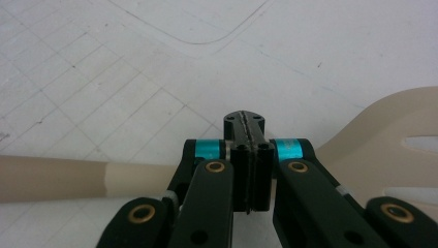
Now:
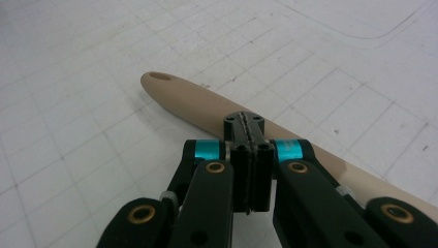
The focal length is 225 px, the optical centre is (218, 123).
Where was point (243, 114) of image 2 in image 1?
on the gripper
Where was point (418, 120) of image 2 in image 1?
hidden
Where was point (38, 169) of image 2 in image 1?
out of view
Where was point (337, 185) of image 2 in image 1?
on the gripper
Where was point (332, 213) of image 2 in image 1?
on the gripper
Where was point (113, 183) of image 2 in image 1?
out of view
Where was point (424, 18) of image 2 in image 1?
[271, 9]
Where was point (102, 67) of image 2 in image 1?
out of view
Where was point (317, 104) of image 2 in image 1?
[127, 141]
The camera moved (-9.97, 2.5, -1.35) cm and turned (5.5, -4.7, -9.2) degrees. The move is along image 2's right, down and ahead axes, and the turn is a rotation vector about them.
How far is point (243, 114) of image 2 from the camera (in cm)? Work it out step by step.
Match in image 1: it moves with the camera, so can't triangulate
Depth by eye ≈ 9.4 cm
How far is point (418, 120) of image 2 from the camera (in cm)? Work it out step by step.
Match in image 1: hidden, so can't triangulate
Depth by eye ≈ 12.7 cm
